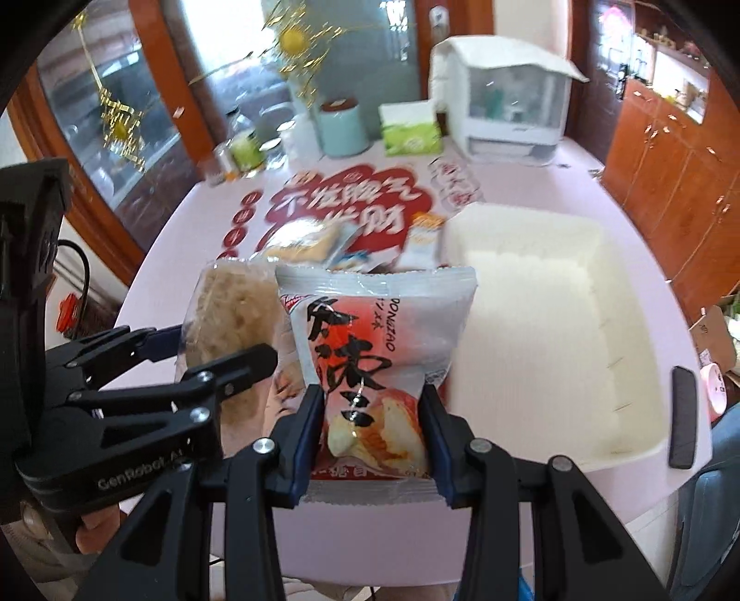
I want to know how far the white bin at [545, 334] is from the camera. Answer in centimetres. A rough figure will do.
31cm.

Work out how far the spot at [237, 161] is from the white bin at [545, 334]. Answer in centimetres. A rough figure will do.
76cm.

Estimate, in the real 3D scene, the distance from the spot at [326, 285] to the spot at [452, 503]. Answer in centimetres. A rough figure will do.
9cm.

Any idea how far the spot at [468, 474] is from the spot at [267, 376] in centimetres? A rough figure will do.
10cm.

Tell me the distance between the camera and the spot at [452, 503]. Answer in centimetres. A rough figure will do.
6cm.

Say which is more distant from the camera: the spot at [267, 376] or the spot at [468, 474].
The spot at [267, 376].

